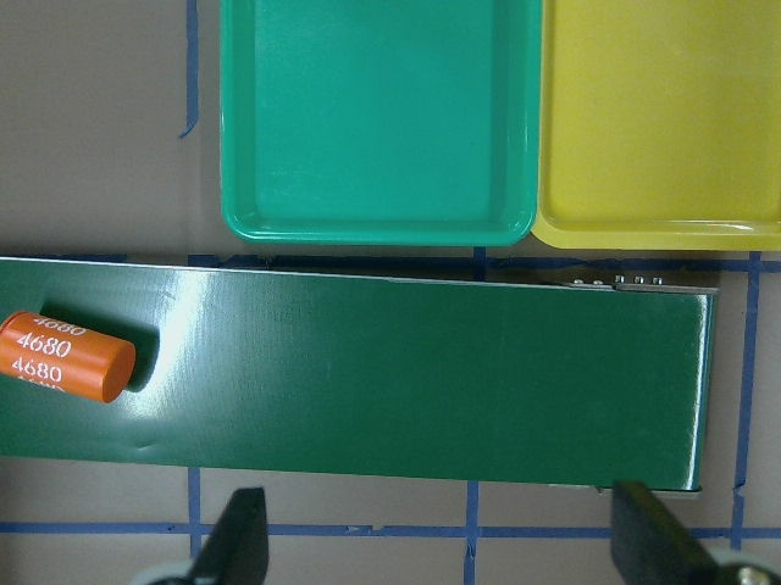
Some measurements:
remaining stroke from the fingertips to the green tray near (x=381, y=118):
32.9 cm
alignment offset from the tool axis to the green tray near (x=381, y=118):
left 2.3 cm, up 16.6 cm
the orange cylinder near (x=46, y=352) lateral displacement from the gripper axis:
left 25.5 cm
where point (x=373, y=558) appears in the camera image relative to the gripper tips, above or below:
below
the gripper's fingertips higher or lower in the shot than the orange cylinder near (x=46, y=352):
lower
